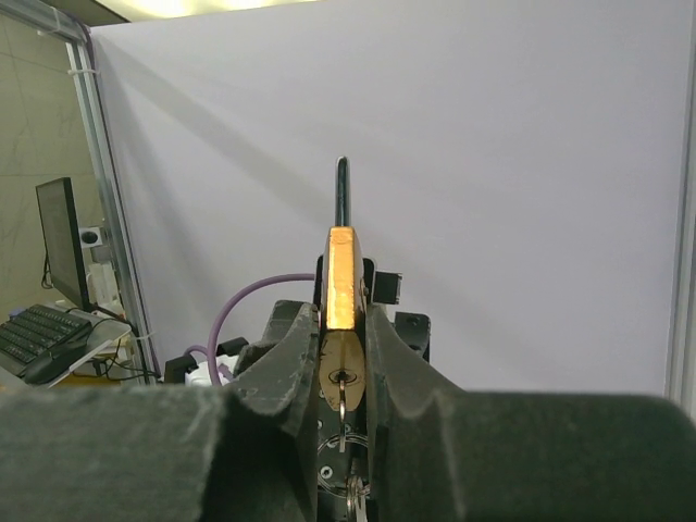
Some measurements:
what depth is the spot at pixel column 595, row 79 at
A rough figure will do. Write numbers in words. twenty-seven inches
Give the depth of the spot at pixel column 213, row 40 relative to the camera. A rough figure will do. Write numbers in words. twenty-eight inches
At what distance from the camera does the spot at pixel column 200, row 53 appear? A rough figure will do. Write numbers in words. twenty-eight inches
What depth would a depth sensor at the camera report for the spot at pixel column 151, row 163? A rough figure will do. Write numbers in words. thirty inches
Measure the spot at pixel column 213, row 40 to the spot at pixel column 186, row 164, straight line. A rough figure will do. Write numbers in words. nine inches
From this vantage point, how far off is the spot at pixel column 164, row 144? A rough figure will do. Write numbers in words. thirty inches
Tell me the distance from the viewpoint to the spot at pixel column 644, row 286. A rough figure will do. Write numbers in words. thirty inches
